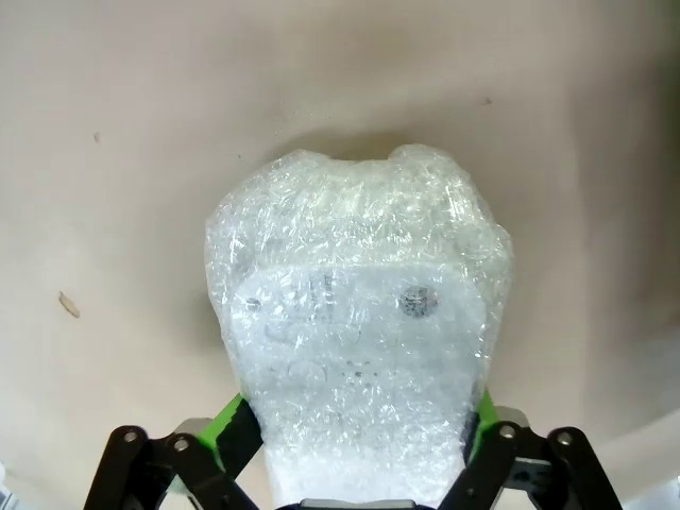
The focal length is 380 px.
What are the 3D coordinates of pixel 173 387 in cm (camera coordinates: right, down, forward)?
(-9.1, 6.7, 19.0)

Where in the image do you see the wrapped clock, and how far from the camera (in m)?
[355,320], 0.097 m

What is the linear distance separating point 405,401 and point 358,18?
11.9cm

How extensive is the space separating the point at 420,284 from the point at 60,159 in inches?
6.16

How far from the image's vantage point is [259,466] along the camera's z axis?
218 mm

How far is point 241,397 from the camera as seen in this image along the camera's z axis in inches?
4.76

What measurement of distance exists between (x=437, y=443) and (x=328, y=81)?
12.4 cm

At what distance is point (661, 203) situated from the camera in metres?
0.12

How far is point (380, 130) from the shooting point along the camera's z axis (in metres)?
0.12

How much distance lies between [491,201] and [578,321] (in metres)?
0.07

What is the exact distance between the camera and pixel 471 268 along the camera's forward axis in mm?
89

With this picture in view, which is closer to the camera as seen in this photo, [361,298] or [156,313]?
[361,298]

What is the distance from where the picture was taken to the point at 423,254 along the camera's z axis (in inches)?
3.48

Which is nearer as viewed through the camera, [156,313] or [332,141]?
[332,141]

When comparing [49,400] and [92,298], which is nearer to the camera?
[92,298]

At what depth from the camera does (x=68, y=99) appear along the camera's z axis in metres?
0.12

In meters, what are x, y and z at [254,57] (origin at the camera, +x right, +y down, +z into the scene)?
(-0.028, -0.068, 0.113)

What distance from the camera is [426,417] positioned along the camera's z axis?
11.1 centimetres
